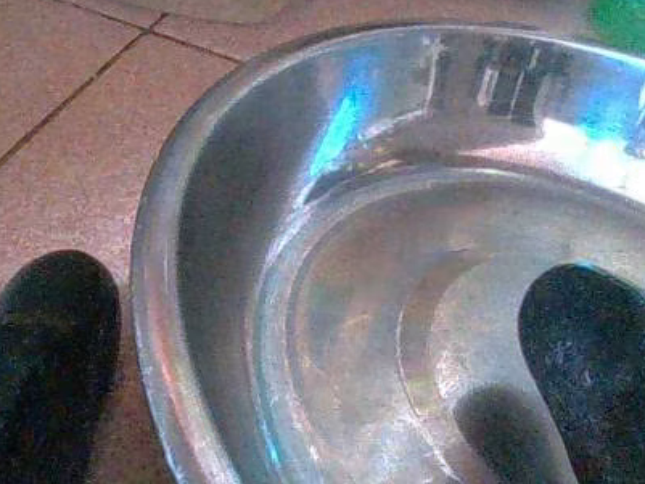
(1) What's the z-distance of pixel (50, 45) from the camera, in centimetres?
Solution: The camera is 16 centimetres from pixel (50, 45).
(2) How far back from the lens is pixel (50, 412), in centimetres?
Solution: Looks like 7 centimetres.
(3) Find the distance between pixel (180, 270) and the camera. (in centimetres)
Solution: Somewhere near 9 centimetres.
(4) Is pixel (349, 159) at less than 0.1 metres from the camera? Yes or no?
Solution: No
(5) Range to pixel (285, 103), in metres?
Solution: 0.12 metres, roughly.
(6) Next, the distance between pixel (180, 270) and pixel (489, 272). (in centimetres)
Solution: I'd say 8 centimetres.
